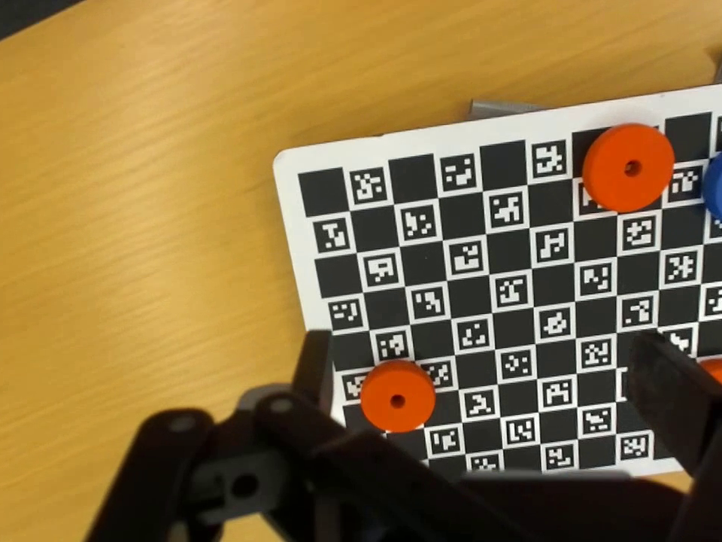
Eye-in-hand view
I'd like to know the width of the orange disc seen at (x=628, y=162). In meters, please. Leave out the unit. 0.037
The orange disc seen at (x=628, y=162) is how far from the checkered board seen at (x=471, y=272) in meters? Leave out the unit. 0.082
Camera distance of the checkered board seen at (x=471, y=272) in meters? Leave out the unit. 0.259
